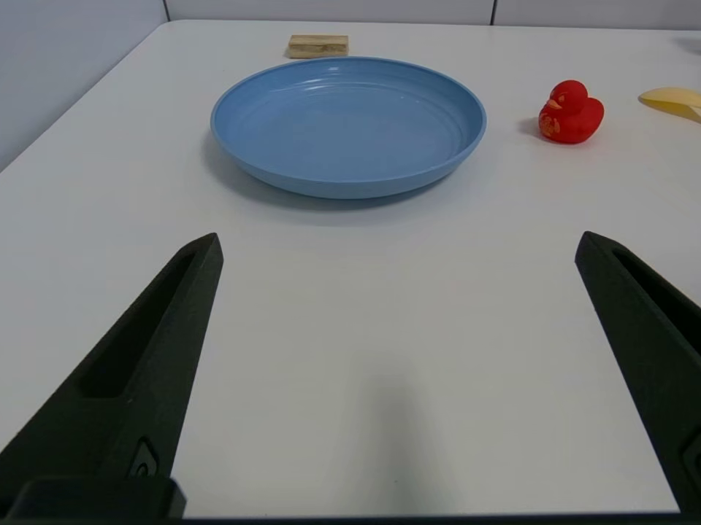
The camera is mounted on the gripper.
Question: How big is the depth gap between the blue plate at x=347, y=123 and the surface at x=404, y=171?
Answer: about 5.0 cm

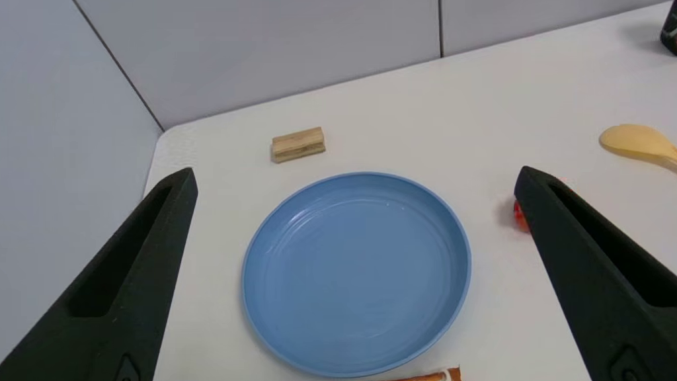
Question: How big is the depth gap between the surface at x=450, y=7 and the surface at x=89, y=170?
Answer: about 9.5 cm

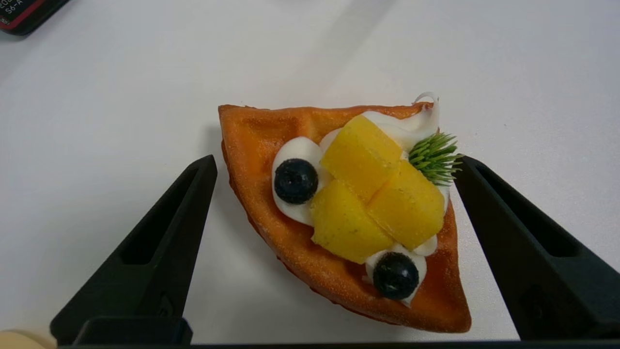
Question: How big is the depth gap between the surface at x=12, y=140 and the bread at x=274, y=230?
Answer: about 4.1 cm

